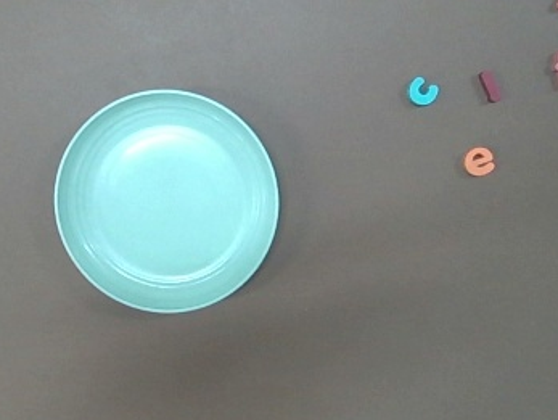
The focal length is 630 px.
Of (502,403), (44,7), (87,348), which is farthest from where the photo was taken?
(502,403)

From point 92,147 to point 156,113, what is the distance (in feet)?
0.21

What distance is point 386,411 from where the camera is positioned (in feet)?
1.99

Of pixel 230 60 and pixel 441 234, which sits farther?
pixel 441 234

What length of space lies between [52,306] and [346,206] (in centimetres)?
28.9

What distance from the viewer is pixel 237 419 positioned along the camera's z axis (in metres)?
0.60

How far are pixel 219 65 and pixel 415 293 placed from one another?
27.5 cm

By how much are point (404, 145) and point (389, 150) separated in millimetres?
13

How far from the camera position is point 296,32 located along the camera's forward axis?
1.817 feet

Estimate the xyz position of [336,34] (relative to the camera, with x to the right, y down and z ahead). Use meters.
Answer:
(0.049, -0.154, 0.557)

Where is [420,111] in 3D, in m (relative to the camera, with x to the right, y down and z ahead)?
(0.123, -0.087, 0.572)

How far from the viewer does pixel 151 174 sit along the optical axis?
553mm

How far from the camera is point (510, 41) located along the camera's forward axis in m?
0.57

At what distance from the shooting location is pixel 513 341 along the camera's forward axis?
60.9 cm

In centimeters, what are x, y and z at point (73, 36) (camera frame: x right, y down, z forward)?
(-18.3, -15.5, 53.6)

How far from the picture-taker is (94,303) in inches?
22.41

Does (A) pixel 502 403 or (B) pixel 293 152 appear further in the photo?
(A) pixel 502 403

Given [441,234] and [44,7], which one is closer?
[44,7]

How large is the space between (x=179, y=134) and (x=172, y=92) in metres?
0.04

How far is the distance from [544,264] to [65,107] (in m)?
0.46

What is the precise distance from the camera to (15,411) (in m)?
0.58

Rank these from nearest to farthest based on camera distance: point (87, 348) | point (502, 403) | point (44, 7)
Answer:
point (44, 7) → point (87, 348) → point (502, 403)

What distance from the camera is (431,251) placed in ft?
1.94
